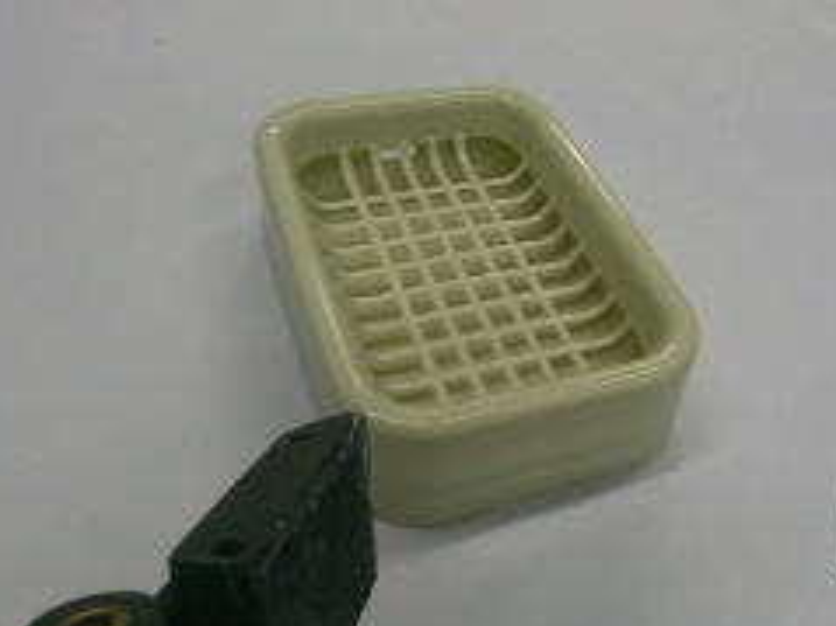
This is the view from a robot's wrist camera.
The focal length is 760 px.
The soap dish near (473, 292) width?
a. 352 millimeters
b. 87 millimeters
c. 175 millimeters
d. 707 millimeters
b.
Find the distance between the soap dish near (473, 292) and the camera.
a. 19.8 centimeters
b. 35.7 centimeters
a.
